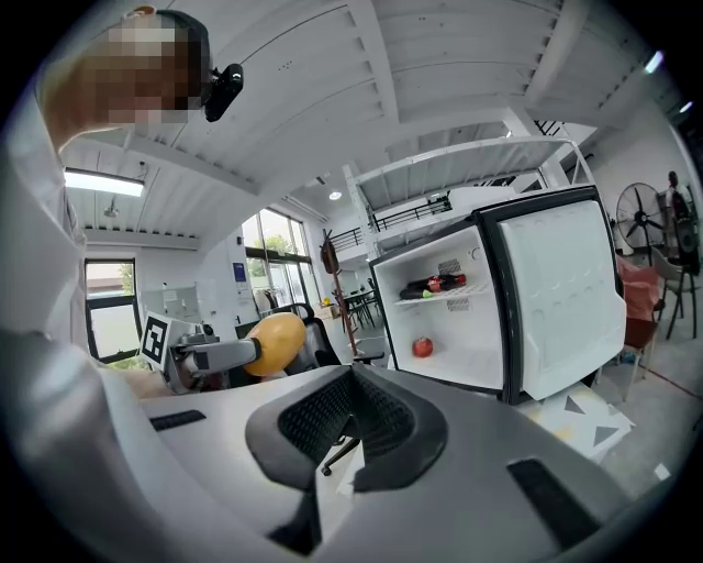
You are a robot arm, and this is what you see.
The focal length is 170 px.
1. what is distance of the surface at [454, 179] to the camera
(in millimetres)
1171 millimeters.
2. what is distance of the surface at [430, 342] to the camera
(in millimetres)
596 millimeters.
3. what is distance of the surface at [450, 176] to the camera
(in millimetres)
1109 millimeters.
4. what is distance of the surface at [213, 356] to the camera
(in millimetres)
136 millimeters.
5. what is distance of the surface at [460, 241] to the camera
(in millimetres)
431 millimeters.
